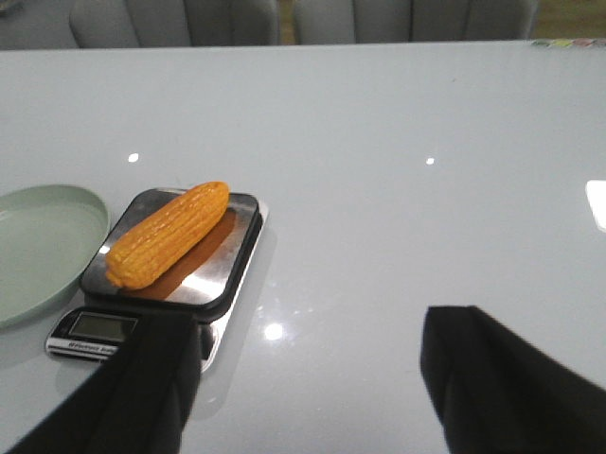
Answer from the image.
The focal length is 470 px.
- Of the two, the spot at pixel <597, 431> and the spot at pixel <541, 268>, which is closest to the camera?
= spot at pixel <597, 431>
- If I'm looking through this camera, how far away is the spot at pixel <113, 110>? [inches] Just the number.
= 28.4
- the spot at pixel <88, 20> vs the spot at pixel <383, 222>, which is further away
= spot at pixel <88, 20>
- Depth to the spot at pixel <336, 228>, please. [inches] Just the number.
= 19.1
